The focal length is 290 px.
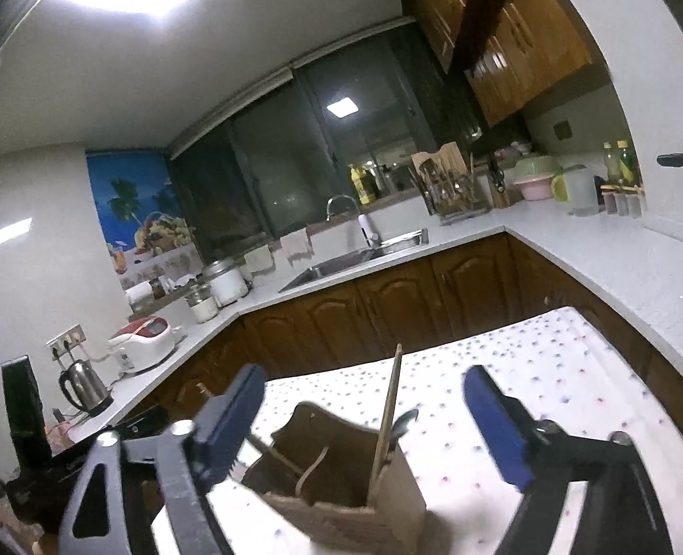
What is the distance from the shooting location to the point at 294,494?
24.7 cm

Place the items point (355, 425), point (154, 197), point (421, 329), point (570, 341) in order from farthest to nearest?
point (154, 197), point (421, 329), point (570, 341), point (355, 425)

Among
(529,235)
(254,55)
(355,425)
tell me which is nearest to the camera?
(355,425)

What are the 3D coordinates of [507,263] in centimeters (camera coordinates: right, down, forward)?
(71.5, -6.4, 112.7)

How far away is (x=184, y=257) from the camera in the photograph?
2.139 meters

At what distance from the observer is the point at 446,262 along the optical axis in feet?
3.951

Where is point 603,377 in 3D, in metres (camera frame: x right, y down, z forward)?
(0.361, 0.136, 0.268)

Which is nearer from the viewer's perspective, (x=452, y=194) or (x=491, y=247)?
(x=491, y=247)

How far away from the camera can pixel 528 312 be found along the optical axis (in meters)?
1.056

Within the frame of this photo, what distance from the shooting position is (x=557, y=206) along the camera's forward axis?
39.60 inches

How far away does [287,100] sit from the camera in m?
1.860

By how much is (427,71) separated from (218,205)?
6.175 ft

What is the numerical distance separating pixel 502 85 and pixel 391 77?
2.923 ft

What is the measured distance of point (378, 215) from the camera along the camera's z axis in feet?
5.720

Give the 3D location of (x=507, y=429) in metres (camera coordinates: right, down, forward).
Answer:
(0.051, 0.047, 0.072)

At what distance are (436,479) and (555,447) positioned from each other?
0.982 ft

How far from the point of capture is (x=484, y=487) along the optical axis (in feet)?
0.782

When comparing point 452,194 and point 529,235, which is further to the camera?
point 452,194

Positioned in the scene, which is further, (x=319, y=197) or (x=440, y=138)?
(x=319, y=197)

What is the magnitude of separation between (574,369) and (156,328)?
1446mm

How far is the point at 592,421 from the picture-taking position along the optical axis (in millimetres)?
226

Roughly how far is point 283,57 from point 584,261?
6.882 ft

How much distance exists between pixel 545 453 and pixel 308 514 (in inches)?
9.58
